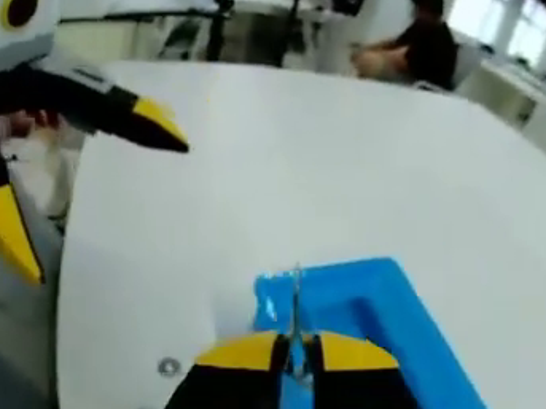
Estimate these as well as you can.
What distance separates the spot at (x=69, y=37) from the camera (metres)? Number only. 2.419
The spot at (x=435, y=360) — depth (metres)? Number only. 0.211
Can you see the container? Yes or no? yes
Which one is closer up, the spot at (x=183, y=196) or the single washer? single washer
